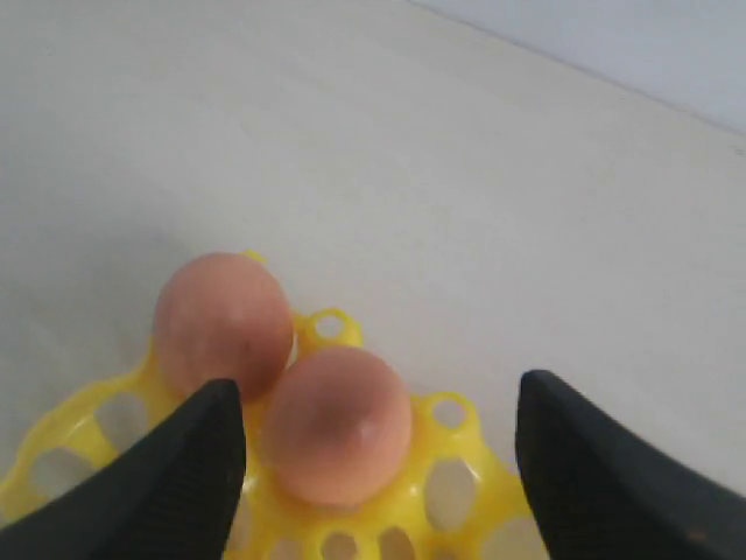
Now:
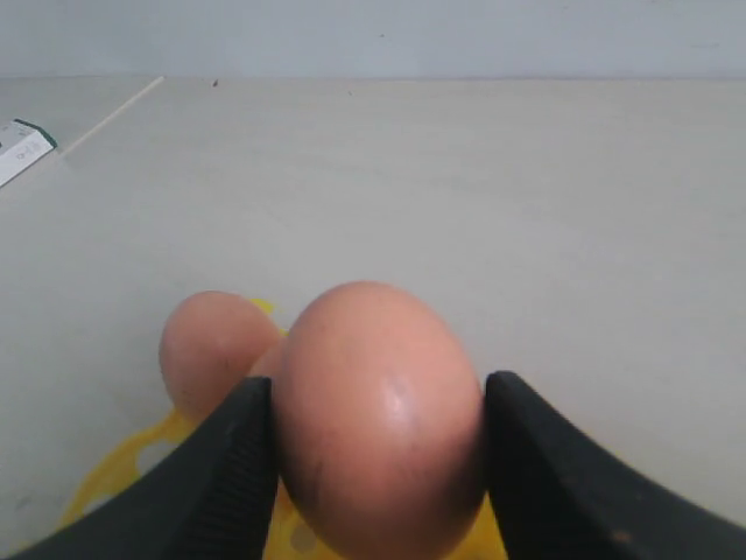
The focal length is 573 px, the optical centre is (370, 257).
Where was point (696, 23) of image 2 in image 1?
[707, 70]
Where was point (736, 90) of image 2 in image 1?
[712, 143]
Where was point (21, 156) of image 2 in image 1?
out of view
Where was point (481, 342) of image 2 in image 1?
[461, 339]
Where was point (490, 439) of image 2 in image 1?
on the gripper
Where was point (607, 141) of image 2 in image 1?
[596, 156]
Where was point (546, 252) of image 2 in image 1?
[528, 259]
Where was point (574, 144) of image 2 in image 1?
[564, 147]
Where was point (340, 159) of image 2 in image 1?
[315, 73]
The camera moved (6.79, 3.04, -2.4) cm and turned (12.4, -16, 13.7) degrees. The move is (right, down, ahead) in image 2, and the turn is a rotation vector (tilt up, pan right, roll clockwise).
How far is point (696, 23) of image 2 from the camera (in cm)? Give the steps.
Same point in image 1: (707, 70)
Lens distortion: small
With the camera's turn undone = (707, 70) rotated by (-12.4, 16, -13.7) degrees = (881, 69)
Shift in x = 881 - 696 = 185 px
Pixels from centre = 881 - 370 = 511 px
Depth = (focal length · move right - pixels from centre · move ahead) / shift = (573 · 6.79 - 511 · (-2.4)) / 185 = (3890.67 - (-1226.4)) / 185 = 5117.07 / 185 = 27.7 cm
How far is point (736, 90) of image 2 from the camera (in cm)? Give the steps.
Same point in image 1: (712, 143)
Lens distortion: small
With the camera's turn undone = (712, 143) rotated by (-12.4, 16, -13.7) degrees = (925, 143)
Shift in x = 925 - 736 = 189 px
Pixels from centre = 925 - 370 = 555 px
Depth = (focal length · move right - pixels from centre · move ahead) / shift = (573 · 6.79 - 555 · (-2.4)) / 189 = (3890.67 - (-1332)) / 189 = 5222.67 / 189 = 27.6 cm
